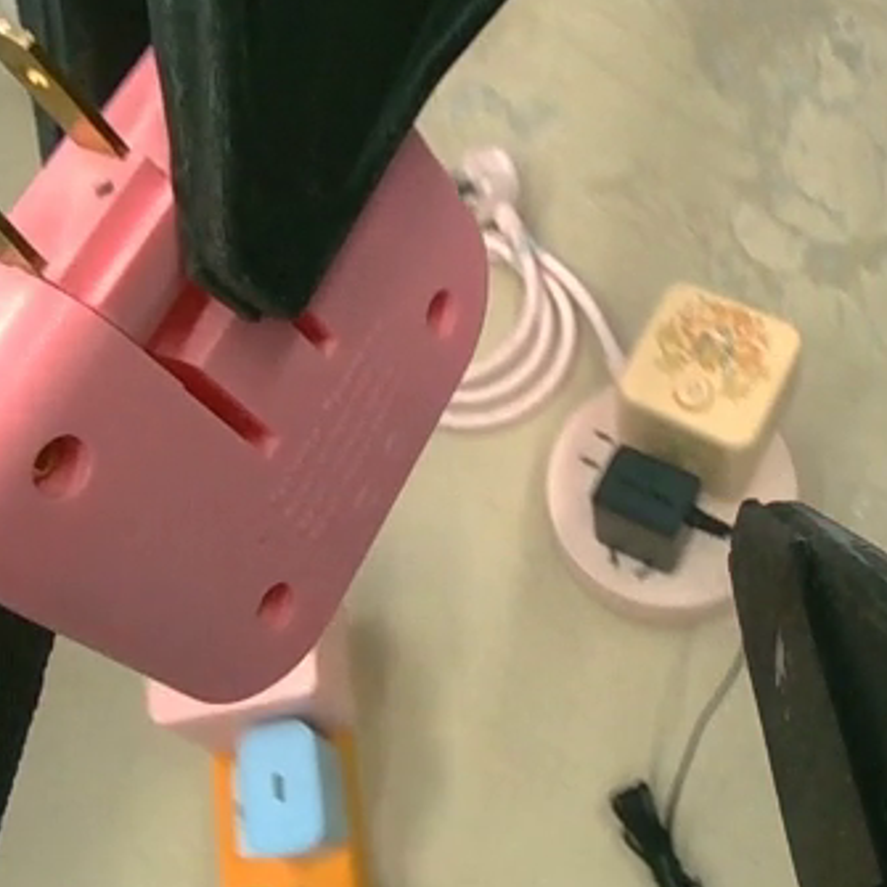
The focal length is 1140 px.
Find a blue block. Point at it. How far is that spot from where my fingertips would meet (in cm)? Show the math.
Where the fingertips would meet: at (414, 525), depth ≈ 14.8 cm
Blue block: at (289, 811), depth ≈ 38.0 cm
Ahead = object depth − fingertip depth = 38.0 − 14.8 = 23.2 cm
Right of the fingertips ≈ -5.4 cm
Down from the fingertips ≈ 13.4 cm
Straight-line distance = √(ahead² + right² + down²) = √(23.2² + (-5.4)² + 13.4²) = 27.3 cm
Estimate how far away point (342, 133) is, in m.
0.108
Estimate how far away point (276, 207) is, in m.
0.105
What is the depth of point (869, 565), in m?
0.116
